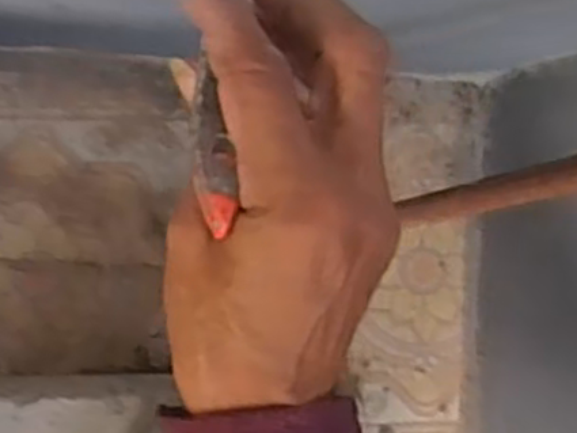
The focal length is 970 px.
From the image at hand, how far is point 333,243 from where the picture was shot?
0.934 ft

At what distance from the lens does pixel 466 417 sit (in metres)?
1.052

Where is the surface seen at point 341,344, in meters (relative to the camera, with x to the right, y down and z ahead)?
(0.015, 0.039, 0.311)

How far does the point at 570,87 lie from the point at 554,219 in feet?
0.392

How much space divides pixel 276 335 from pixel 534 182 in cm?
38.5

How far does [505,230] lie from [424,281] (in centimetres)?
12.1

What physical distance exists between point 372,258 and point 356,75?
56 mm

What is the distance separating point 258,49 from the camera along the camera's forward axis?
0.291m

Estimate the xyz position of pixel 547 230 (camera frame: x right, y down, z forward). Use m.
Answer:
(0.227, 0.010, 0.926)

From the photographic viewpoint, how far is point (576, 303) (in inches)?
35.22

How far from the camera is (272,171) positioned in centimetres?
28.0

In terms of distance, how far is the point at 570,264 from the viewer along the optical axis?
0.897 meters

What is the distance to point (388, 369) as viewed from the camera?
3.462 feet

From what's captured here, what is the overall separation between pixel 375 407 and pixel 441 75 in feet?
1.154

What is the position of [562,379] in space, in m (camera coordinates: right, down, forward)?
(0.233, 0.140, 0.911)

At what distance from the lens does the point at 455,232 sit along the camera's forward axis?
107.5 cm

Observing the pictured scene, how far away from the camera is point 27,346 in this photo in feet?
2.908
